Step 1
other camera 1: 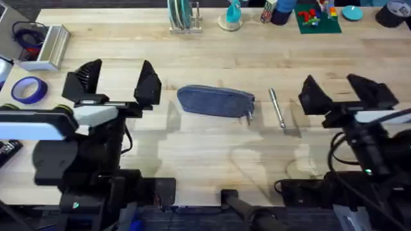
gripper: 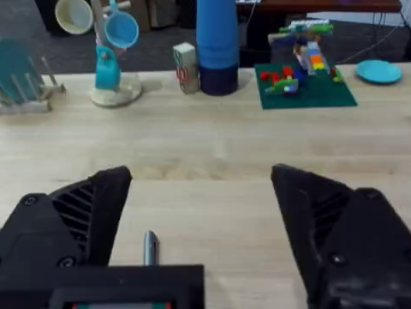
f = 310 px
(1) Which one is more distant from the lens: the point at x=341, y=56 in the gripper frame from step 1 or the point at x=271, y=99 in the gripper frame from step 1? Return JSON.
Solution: {"estimate": "point at x=341, y=56 in the gripper frame from step 1"}
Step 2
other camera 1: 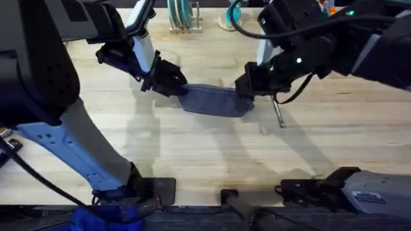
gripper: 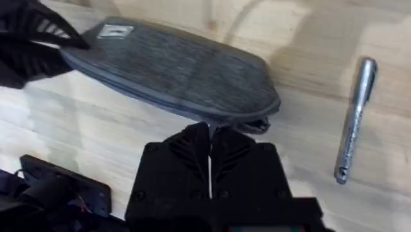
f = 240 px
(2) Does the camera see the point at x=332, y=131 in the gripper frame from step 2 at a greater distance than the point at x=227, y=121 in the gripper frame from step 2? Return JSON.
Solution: {"estimate": true}
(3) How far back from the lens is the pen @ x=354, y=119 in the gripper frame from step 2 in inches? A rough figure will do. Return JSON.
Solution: {"estimate_in": 10}
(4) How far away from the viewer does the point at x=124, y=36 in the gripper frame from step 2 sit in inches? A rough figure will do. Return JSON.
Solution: {"estimate_in": 10}
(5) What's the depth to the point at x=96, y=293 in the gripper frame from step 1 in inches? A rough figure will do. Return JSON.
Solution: {"estimate_in": 4}
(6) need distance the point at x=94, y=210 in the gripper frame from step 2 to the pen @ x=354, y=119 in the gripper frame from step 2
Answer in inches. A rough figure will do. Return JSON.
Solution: {"estimate_in": 18}
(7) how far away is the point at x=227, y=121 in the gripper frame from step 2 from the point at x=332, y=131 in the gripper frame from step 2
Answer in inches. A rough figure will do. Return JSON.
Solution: {"estimate_in": 5}
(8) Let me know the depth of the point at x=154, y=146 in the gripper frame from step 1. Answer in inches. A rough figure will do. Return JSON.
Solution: {"estimate_in": 19}
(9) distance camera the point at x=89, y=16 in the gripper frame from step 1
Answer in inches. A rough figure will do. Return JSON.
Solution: {"estimate_in": 20}
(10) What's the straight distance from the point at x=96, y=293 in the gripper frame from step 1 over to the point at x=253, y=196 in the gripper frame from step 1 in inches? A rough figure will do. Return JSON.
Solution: {"estimate_in": 13}
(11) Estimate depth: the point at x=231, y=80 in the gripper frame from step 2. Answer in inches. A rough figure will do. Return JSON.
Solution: {"estimate_in": 9}
